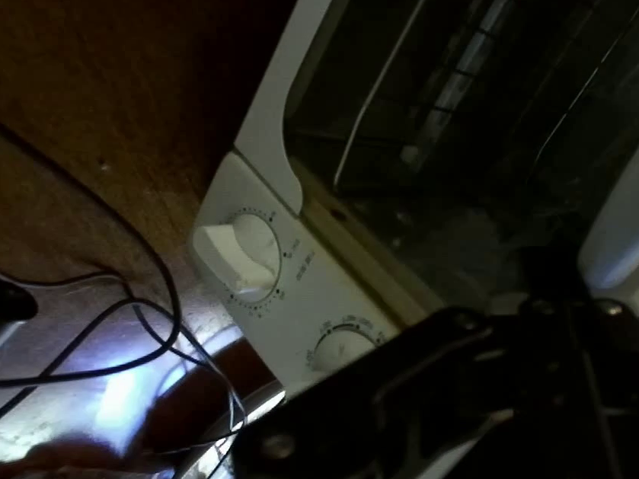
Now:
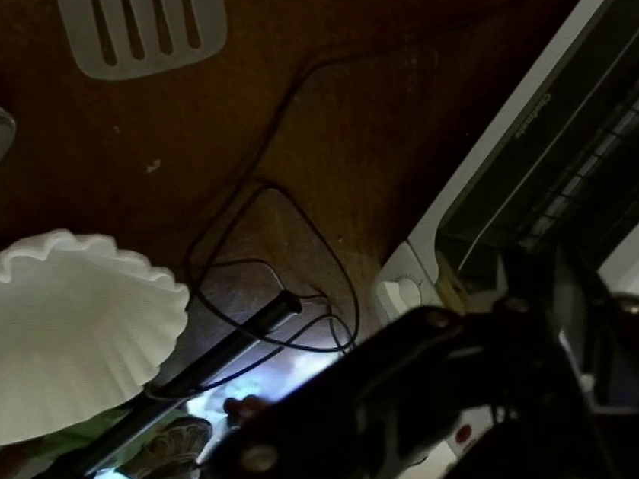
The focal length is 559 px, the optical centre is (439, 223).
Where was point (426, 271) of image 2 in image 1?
[280, 195]
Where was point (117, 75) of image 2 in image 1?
out of view
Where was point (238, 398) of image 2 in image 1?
[12, 458]
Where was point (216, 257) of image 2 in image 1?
out of view
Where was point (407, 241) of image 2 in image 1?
[235, 151]
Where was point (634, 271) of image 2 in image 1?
out of view
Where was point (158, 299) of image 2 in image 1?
out of view
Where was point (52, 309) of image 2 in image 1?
out of view
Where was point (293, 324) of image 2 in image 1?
[64, 330]
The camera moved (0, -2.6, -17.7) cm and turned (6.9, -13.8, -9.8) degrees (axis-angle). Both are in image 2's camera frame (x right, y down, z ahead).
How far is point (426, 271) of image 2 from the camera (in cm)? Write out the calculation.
Same point in image 1: (280, 195)
Lens distortion: small
Without the rotation = (280, 195) rotated by (-6.9, 13.8, 9.8) degrees = (419, 248)
Parallax in y = 248 - 271 = -23 px
Pixels from centre = 248 - 223 = 25 px
Depth = (focal length * move down - pixels from centre * move ahead) / parallax = (559 * (-2.6) - 25 * (-17.7)) / (-23) = (-1453.4 - (-442.5)) / (-23) = -1010.9 / (-23) = 44.0 cm
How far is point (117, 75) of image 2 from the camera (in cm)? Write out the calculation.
Same point in image 1: out of view, so can't triangulate
Depth by eye ≈ 26.3 cm
